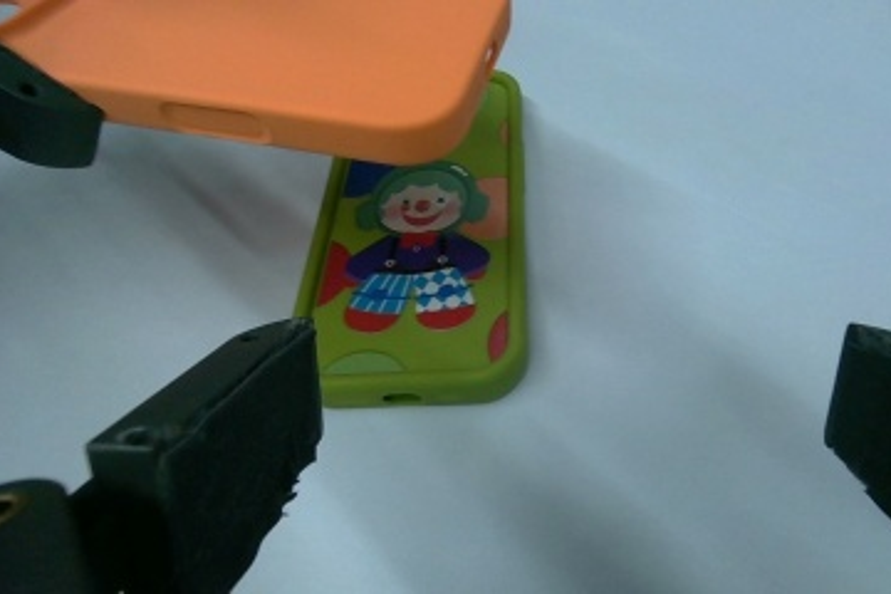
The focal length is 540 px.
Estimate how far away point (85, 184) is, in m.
0.238
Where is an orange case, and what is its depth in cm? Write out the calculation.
Position in the image: (261, 58)
Edges: (58, 81), (486, 81)
Span in pixels = 486 - 58 = 428 px
Real span ≈ 9.6 cm
Distance from the camera = focal length * real span / span in pixels = 540 * 9.6 / 428 = 12.1 cm
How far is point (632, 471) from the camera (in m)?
0.149
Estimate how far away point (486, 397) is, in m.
0.161
